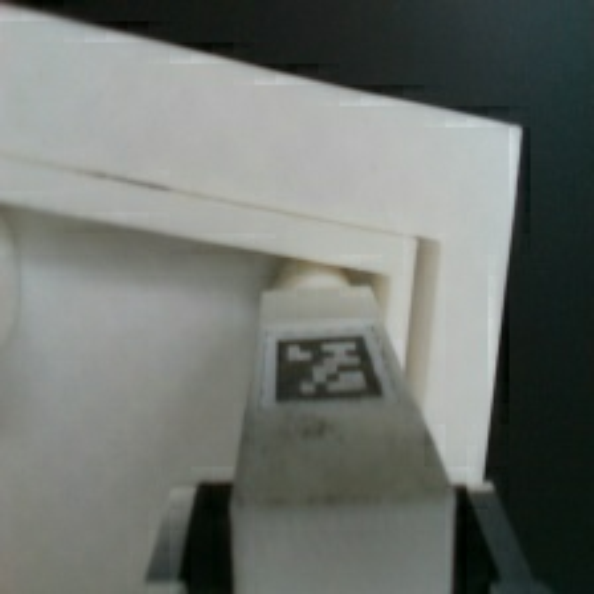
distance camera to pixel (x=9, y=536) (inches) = 6
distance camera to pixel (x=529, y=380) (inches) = 6
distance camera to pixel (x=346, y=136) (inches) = 4
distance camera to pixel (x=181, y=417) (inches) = 6
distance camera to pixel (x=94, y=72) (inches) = 4
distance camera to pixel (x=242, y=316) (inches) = 6
